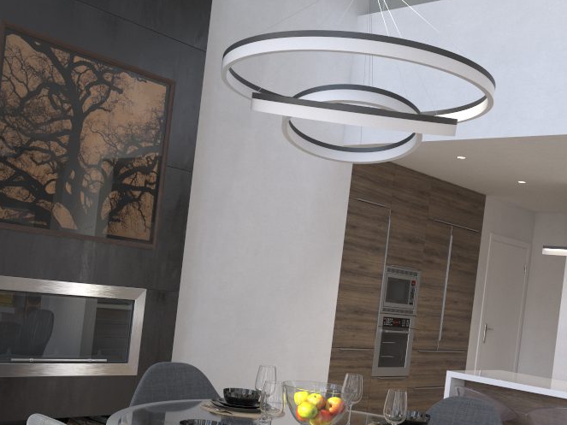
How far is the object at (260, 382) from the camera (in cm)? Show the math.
Edges: (272, 365), (261, 421)
True size ≈ 22.4 cm
Size in pixels = sqrt((272 - 261)^2 + (421 - 365)^2) = 57 px
Focal length ≈ 760 px
Distance = focal length * true size / size in pixels = 760 * 22.4 / 57 = 298.7 cm
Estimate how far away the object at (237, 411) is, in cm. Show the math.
Edges: (200, 405), (282, 416)
True size ≈ 34.9 cm
Size in pixels = sqrt((282 - 200)^2 + (416 - 405)^2) = 83 px
Distance = focal length * true size / size in pixels = 760 * 34.9 / 83 = 319.6 cm
